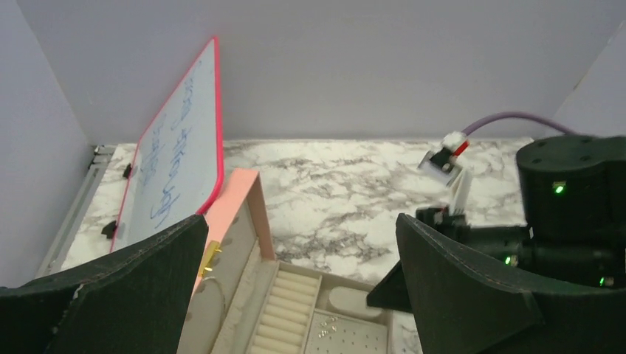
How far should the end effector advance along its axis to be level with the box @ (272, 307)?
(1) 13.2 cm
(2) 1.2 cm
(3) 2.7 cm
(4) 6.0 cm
4

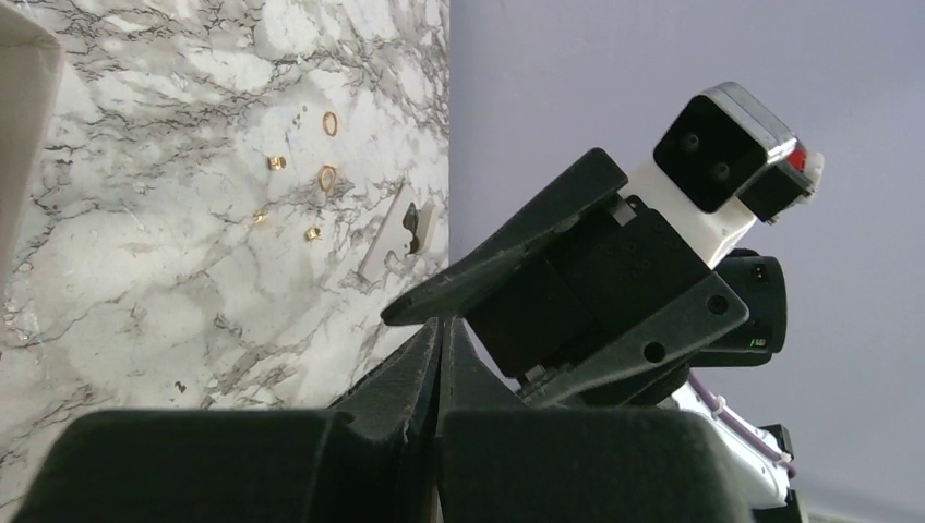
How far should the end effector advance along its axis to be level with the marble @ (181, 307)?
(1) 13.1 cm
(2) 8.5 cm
2

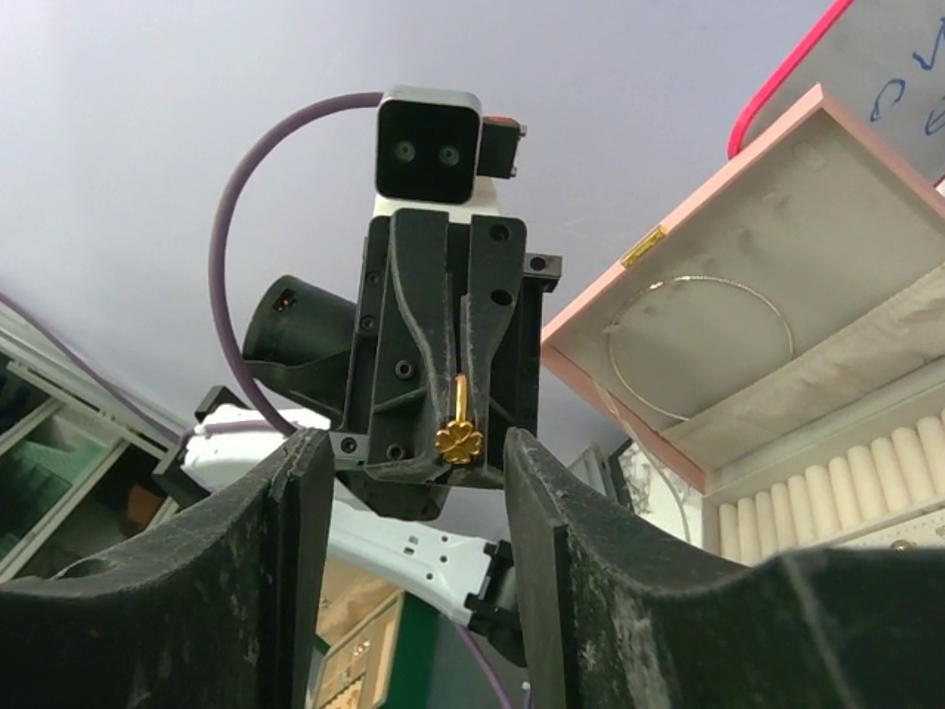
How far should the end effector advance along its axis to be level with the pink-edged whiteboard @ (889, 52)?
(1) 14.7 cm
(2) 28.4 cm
2

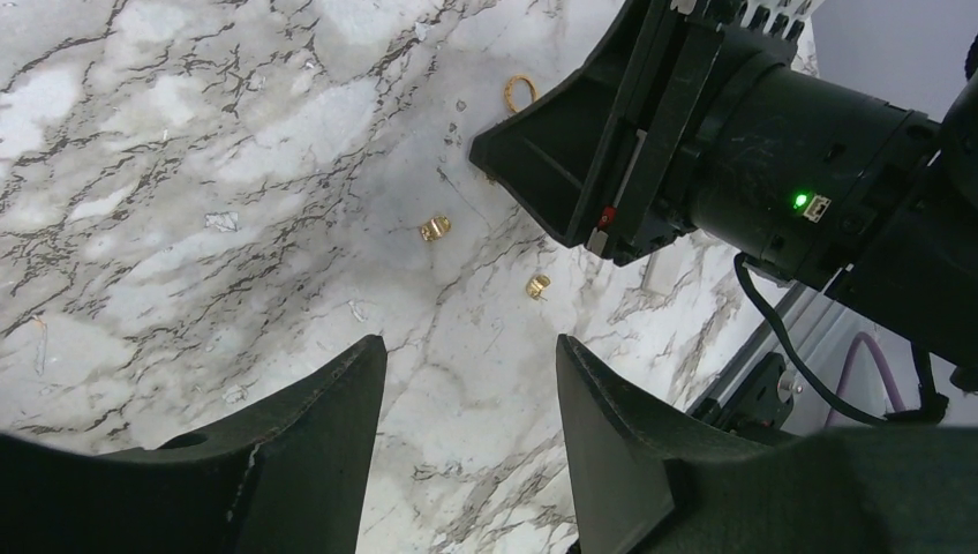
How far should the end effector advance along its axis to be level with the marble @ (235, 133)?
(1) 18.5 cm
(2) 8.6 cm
2

